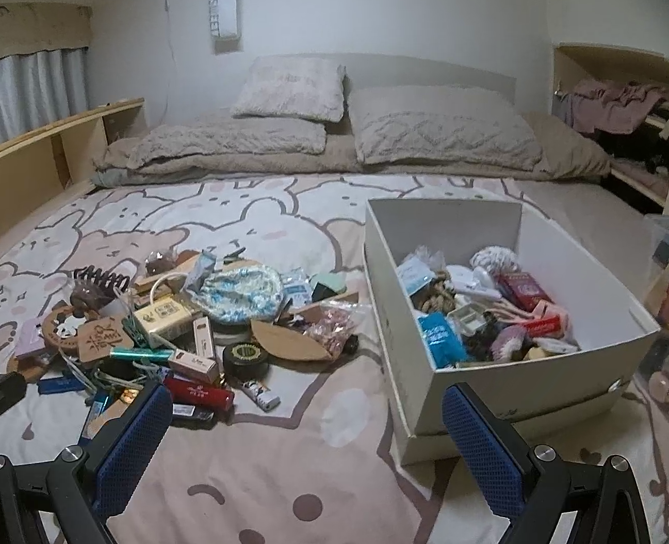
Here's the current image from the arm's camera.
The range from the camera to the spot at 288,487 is 21 centimeters.
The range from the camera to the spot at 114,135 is 118 centimeters.
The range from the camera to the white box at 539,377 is 18 centimeters.
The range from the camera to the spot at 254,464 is 23 centimeters.
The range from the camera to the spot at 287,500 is 20 centimeters.
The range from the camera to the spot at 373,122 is 97 centimeters.
